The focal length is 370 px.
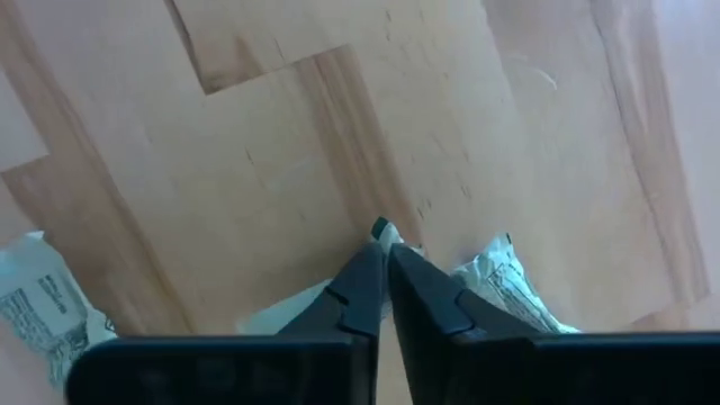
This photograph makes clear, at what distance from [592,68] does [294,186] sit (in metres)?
0.104

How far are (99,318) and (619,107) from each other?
17.2 cm

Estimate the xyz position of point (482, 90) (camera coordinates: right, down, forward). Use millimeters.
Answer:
(38, -34, 114)

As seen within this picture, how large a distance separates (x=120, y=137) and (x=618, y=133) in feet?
0.509

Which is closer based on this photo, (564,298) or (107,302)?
(107,302)

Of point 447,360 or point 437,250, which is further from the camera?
point 437,250

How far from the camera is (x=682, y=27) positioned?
12.3 centimetres

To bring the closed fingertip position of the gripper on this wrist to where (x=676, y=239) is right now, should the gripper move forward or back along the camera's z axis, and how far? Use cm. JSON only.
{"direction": "forward", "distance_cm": 2.3}

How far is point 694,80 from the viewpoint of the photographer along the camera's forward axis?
4.96 inches

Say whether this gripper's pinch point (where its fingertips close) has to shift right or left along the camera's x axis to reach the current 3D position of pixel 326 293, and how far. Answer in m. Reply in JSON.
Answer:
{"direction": "left", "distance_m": 0.017}

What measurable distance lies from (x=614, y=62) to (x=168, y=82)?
13.9cm

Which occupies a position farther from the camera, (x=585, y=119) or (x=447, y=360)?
(x=585, y=119)

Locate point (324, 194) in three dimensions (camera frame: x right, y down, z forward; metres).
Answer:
(-0.010, -0.002, 0.110)

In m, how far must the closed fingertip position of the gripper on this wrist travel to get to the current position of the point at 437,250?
0.017

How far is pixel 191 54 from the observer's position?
0.326 ft

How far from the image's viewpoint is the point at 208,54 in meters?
0.100

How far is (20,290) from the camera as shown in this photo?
0.093 metres

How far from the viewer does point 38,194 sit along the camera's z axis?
0.318ft

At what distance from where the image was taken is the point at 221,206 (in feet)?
0.345

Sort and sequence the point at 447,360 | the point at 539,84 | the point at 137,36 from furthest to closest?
the point at 539,84
the point at 137,36
the point at 447,360

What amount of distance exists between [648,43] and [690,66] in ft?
0.061

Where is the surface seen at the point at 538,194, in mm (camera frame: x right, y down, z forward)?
(60, -2, 121)

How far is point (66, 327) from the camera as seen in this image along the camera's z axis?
0.313 ft

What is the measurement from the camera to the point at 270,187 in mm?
107

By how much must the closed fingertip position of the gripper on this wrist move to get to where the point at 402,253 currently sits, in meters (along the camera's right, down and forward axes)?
(0.001, -0.005, -0.012)

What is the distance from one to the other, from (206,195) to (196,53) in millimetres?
39

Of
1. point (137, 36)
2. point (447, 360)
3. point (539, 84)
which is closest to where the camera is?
point (447, 360)
